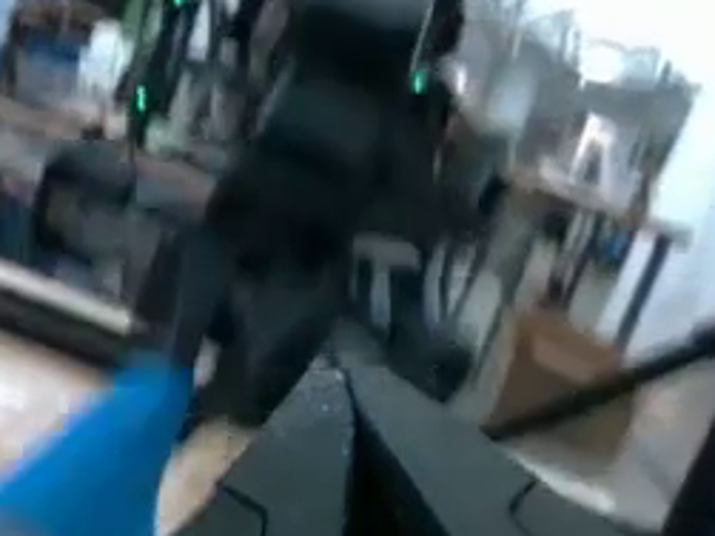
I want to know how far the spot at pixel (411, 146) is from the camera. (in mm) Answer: Roughly 378 mm from the viewpoint.
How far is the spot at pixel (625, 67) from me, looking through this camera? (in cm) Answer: It's 414.9 cm away.
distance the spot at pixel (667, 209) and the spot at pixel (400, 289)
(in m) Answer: The distance is about 4.076 m.
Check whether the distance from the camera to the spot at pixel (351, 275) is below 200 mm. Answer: no
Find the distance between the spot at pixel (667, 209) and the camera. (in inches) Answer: It's roughly 166.2 in from the lens.
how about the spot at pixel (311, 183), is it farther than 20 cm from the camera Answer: yes
